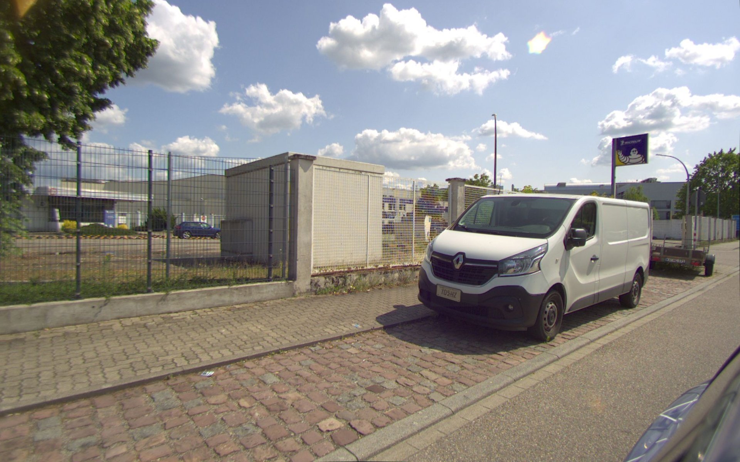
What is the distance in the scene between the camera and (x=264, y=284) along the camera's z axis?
6208mm

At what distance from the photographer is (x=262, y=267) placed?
8.31 meters

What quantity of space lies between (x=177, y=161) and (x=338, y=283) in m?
3.43

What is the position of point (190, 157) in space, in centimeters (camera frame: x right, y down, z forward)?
(-251, -96, 552)

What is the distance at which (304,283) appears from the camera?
671 cm

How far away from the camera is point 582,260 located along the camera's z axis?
536 cm

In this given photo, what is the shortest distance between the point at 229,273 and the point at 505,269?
5169mm

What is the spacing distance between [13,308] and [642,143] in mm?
24656

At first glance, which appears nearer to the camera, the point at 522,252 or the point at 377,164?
the point at 522,252

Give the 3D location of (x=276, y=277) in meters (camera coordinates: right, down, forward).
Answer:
(-1.52, 0.84, 6.59)

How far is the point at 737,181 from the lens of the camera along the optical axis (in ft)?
171

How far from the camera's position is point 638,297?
7257 mm

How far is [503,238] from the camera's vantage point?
5.14 meters

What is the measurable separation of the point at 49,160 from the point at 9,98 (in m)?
1.86

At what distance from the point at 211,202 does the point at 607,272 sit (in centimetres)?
620

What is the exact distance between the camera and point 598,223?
18.8 ft

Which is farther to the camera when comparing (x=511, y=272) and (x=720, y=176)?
(x=720, y=176)

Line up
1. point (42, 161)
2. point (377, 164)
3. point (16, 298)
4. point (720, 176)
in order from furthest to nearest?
point (720, 176)
point (377, 164)
point (42, 161)
point (16, 298)

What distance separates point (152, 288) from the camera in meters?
5.43

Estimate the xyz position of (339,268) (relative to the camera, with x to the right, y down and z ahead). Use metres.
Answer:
(-0.54, 0.88, 8.28)

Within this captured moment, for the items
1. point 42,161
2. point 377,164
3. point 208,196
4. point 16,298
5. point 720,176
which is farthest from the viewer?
point 720,176

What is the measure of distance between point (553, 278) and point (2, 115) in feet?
31.4
